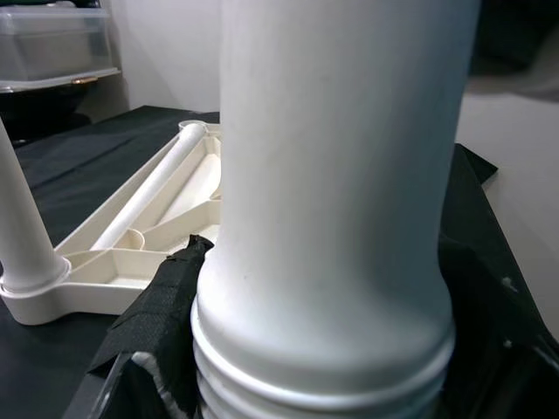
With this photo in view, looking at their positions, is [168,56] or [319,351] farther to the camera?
[168,56]

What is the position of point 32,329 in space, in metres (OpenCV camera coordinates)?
(-0.214, 0.104, 0.303)

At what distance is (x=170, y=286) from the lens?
7.0 centimetres

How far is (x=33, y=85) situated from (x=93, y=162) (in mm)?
294

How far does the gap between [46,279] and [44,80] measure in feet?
2.073

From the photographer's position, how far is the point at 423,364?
58mm

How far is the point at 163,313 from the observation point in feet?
0.207

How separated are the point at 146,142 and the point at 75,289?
432mm

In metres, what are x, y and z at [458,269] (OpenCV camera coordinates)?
(0.035, 0.012, 0.071)

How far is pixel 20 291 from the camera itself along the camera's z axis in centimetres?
29.2

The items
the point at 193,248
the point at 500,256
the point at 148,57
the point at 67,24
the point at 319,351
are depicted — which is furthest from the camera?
the point at 148,57

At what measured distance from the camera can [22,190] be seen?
269 mm

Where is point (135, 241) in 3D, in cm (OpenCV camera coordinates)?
(-15.1, 3.5, 36.2)

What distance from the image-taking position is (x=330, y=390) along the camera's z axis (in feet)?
0.177

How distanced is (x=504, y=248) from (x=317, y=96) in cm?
41.2

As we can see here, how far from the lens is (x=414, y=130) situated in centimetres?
5.9

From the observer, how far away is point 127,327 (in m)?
0.061

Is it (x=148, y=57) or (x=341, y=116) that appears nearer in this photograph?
(x=341, y=116)

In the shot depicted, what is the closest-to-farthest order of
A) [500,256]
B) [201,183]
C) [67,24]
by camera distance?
[500,256]
[201,183]
[67,24]

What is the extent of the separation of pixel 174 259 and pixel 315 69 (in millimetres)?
50

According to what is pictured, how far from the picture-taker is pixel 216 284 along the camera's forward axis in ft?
0.205

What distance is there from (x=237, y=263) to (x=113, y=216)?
40.2cm

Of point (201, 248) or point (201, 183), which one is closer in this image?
point (201, 248)
